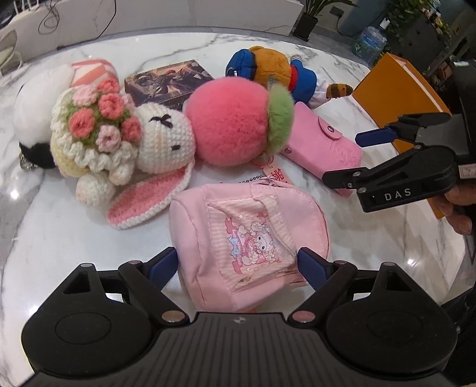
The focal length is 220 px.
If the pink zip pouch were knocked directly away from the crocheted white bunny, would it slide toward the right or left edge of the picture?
right
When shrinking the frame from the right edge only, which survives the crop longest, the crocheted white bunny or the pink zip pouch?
the crocheted white bunny
